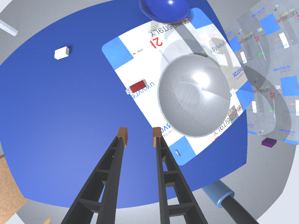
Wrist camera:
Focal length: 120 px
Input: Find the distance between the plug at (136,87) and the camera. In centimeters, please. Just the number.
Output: 26.7
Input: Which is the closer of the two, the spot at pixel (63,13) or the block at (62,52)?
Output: block at (62,52)
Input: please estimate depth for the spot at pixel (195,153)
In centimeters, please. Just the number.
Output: 29.8
